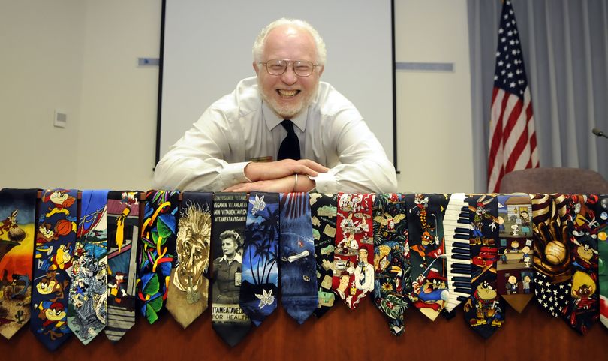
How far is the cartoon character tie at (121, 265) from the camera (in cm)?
84.4
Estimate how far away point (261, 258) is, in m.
0.84
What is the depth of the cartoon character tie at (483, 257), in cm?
85.5
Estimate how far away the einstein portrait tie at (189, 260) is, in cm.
84.7
